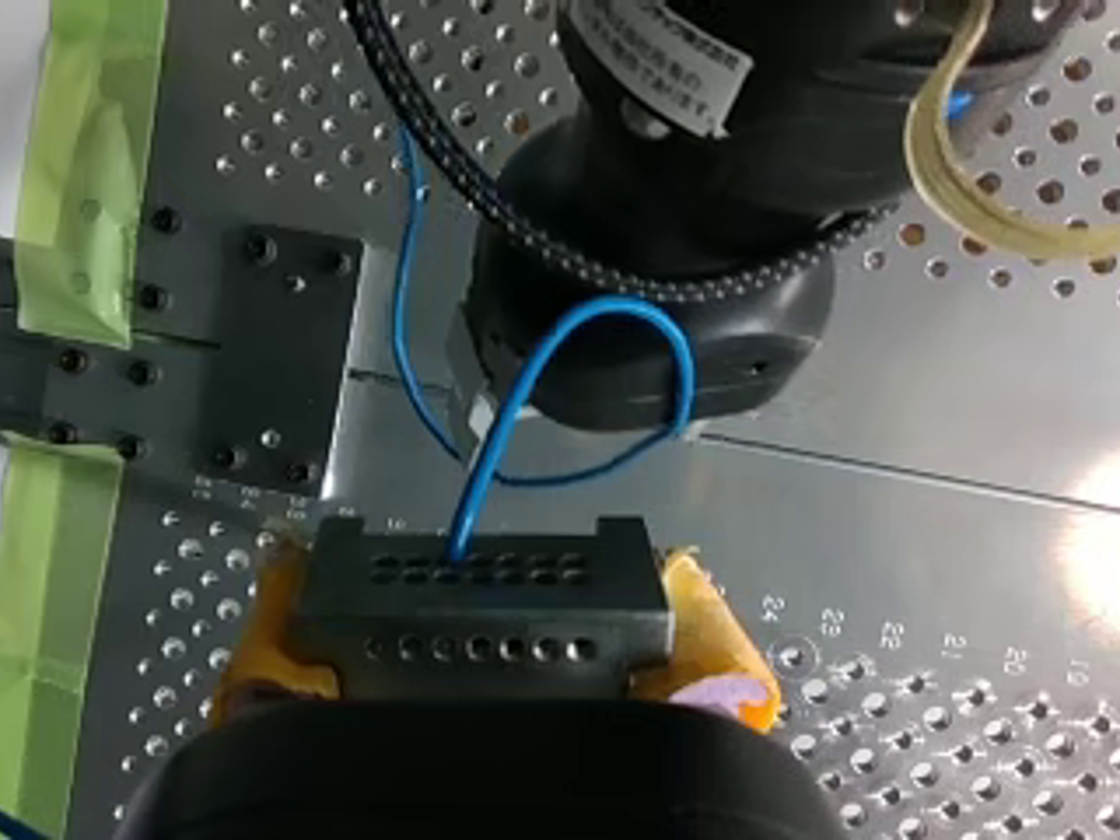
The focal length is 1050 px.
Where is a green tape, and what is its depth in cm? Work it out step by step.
Location: (99, 75)
Opposite edges: (27, 161), (146, 174)
Apparent span = √((146 - 27)² + (174 - 161)²) = 120 px
Real span ≈ 4.9 cm
Distance from the camera = focal length × real span / apparent span = 1050 × 4.9 / 120 = 42.9 cm
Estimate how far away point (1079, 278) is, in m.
0.347
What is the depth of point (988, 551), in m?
0.356
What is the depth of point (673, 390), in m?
0.206
